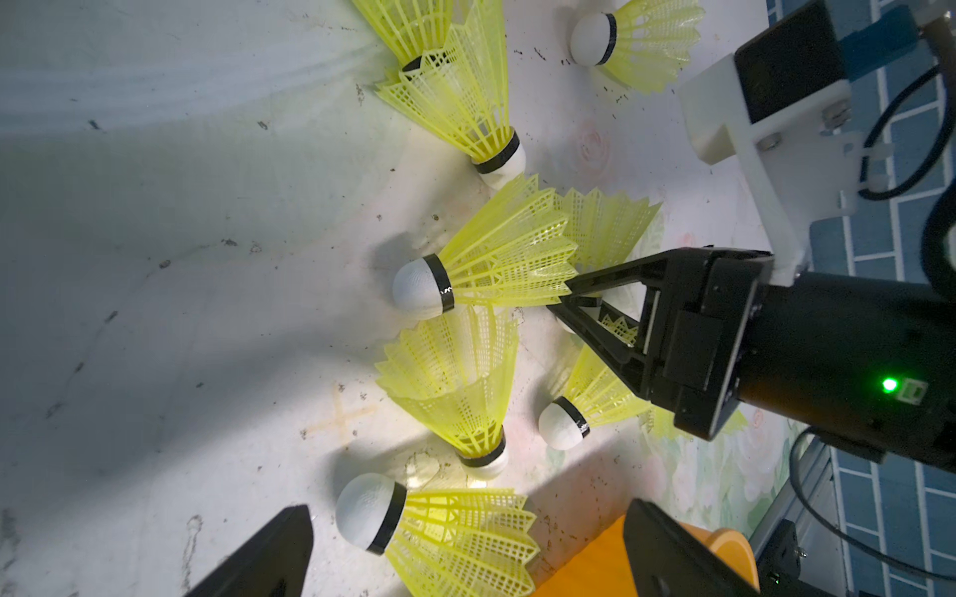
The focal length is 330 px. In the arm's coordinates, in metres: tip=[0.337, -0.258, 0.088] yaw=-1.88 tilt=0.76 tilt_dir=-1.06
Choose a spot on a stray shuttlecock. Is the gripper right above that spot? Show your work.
Stray shuttlecock: at (456, 544)
Spot straight below the gripper: (381, 439)
Gap right in the image ≈ 0.021 m
Gap up in the image ≈ -0.035 m
Image right, in the arm's axes = (cos(yaw), sin(yaw)) = (cos(-1.88), sin(-1.88)) = (-0.304, -0.953)
Image up, in the arm's axes = (-sin(yaw), cos(yaw)) = (0.953, -0.304)
Move = gap right * image right + gap up * image up = 0.021 * (-0.304, -0.953) + (-0.035) * (0.953, -0.304) = (-0.040, -0.009) m
Target = tip + move = (0.337, -0.258) + (-0.040, -0.009) = (0.297, -0.267) m
Distance to move = sqrt((-0.040)^2 + (-0.009)^2) = 0.041 m
Lined up (within 0.02 m)? 0.041 >= 0.02, so no
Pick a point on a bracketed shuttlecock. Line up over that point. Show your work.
Bracketed shuttlecock: at (473, 343)
Spot straight below the gripper: (381, 439)
Gap right in the image ≈ 0.046 m
Gap up in the image ≈ 0.042 m
Image right, in the arm's axes = (cos(yaw), sin(yaw)) = (cos(-1.88), sin(-1.88)) = (-0.304, -0.953)
Image up, in the arm's axes = (-sin(yaw), cos(yaw)) = (0.953, -0.304)
Move = gap right * image right + gap up * image up = 0.046 * (-0.304, -0.953) + 0.042 * (0.953, -0.304) = (0.026, -0.057) m
Target = tip + move = (0.337, -0.258) + (0.026, -0.057) = (0.363, -0.315) m
Distance to move = sqrt(0.026^2 + (-0.057)^2) = 0.063 m
Lined up to begin with (within 0.02 m)? 0.063 >= 0.02, so no
